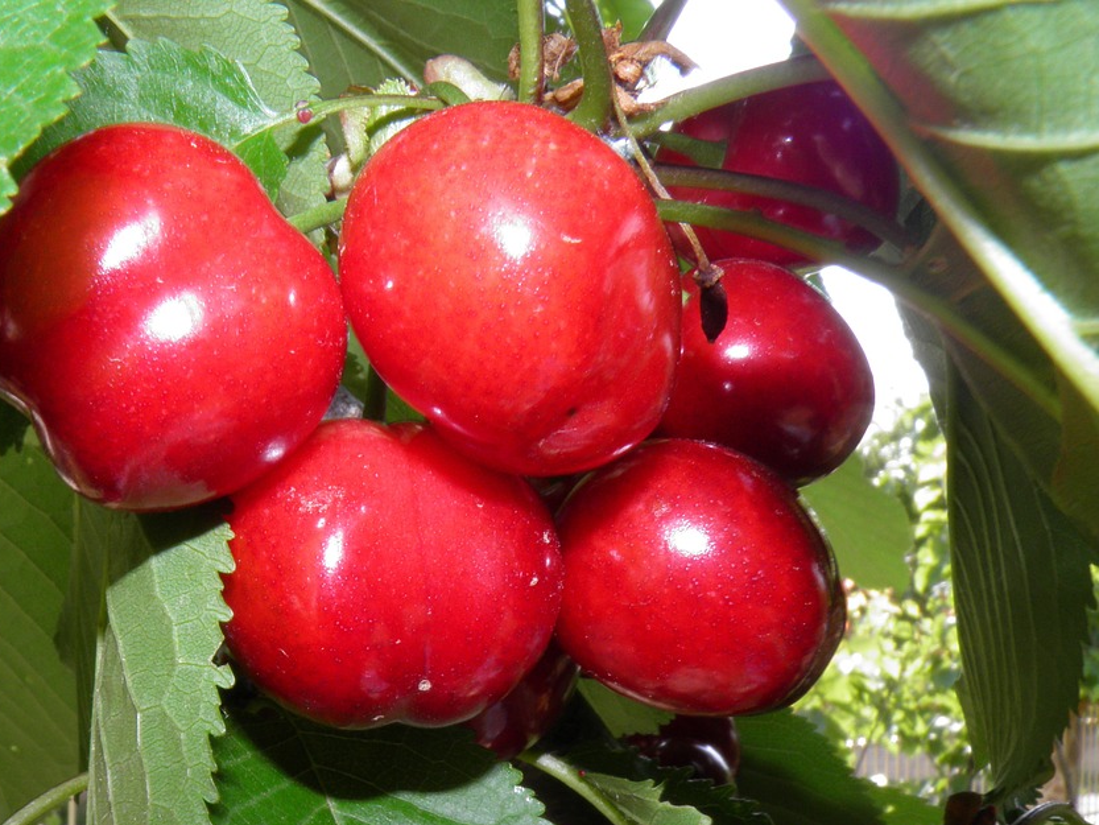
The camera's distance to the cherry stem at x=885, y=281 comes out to 17.0 cm.
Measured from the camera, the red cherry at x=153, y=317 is 14.5 cm away.
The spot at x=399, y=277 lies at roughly 14.7 cm from the camera.
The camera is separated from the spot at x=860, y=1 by 12.8 cm.
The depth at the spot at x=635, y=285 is 14.6 cm.
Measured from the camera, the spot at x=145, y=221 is 14.6 cm away.
